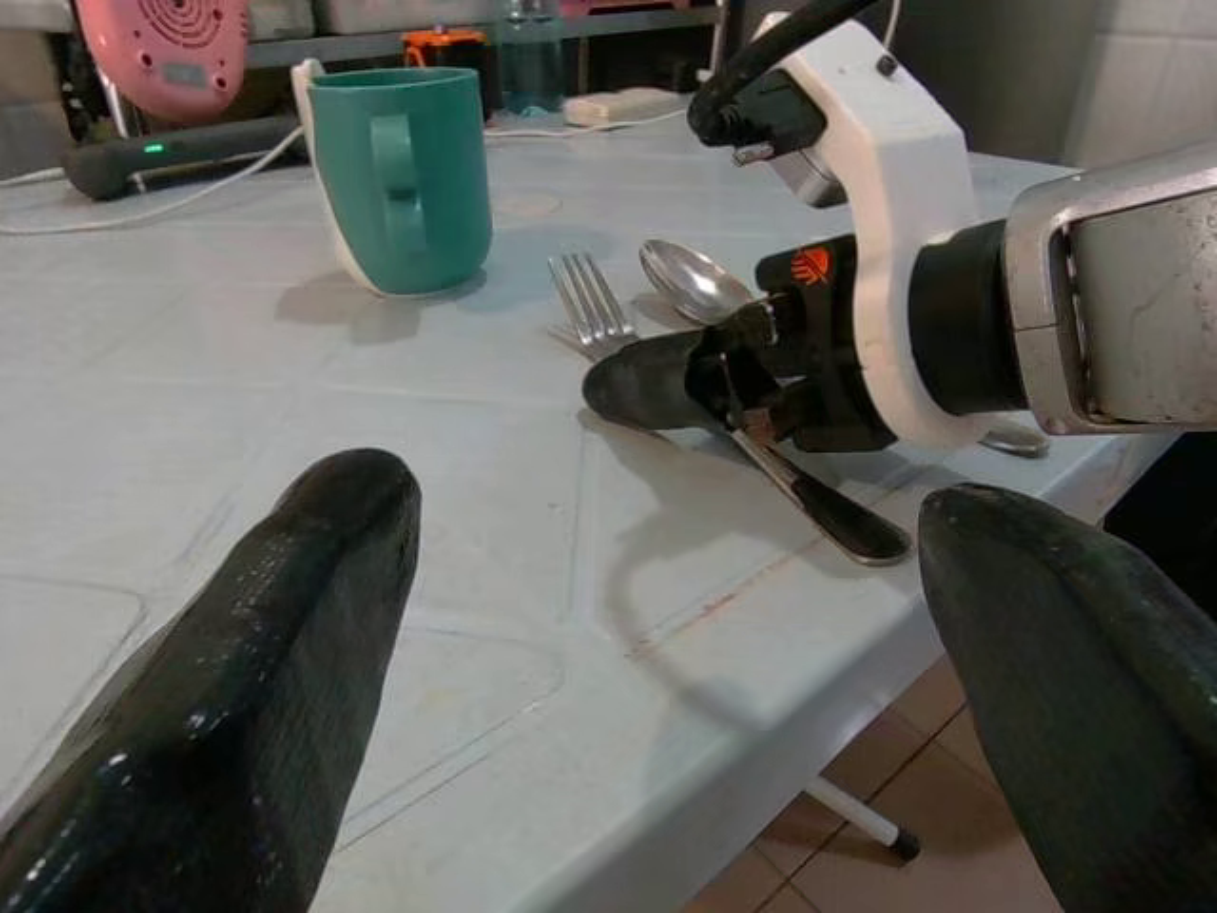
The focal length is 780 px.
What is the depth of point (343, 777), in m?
0.08
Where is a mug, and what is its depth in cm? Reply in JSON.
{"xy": [394, 134], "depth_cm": 30.7}
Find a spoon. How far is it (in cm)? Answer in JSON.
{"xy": [691, 280], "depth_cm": 33.1}
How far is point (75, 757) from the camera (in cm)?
5.5
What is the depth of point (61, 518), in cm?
22.8
